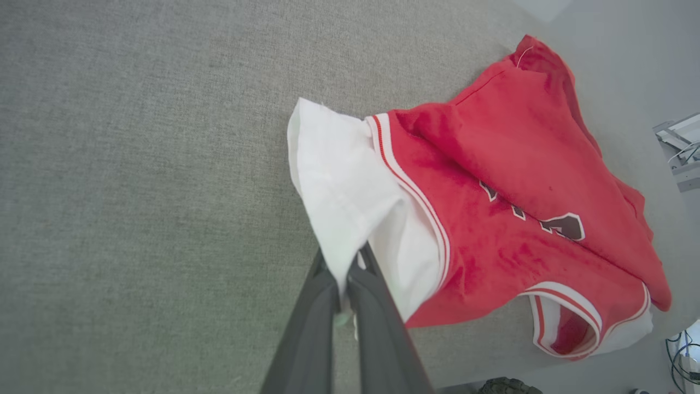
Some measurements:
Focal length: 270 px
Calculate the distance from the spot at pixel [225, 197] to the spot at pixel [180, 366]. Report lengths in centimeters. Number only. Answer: 9.0
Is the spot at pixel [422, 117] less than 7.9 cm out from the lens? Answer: Nope.
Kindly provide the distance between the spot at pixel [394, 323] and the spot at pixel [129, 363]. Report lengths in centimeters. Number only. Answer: 14.1
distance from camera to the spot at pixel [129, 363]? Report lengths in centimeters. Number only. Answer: 12.4
